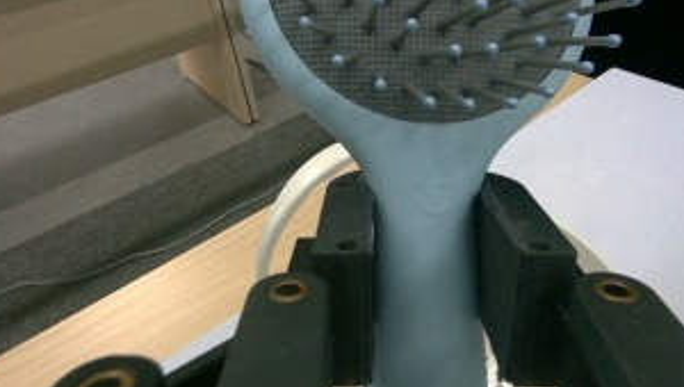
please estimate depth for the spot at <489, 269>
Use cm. 8.8 centimeters.
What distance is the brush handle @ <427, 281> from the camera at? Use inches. 3.6 inches.
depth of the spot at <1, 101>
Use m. 1.319 meters.
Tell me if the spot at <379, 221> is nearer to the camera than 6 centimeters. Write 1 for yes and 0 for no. 0
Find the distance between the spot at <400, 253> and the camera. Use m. 0.094 meters.
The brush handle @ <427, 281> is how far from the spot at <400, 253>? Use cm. 0.7 centimeters.
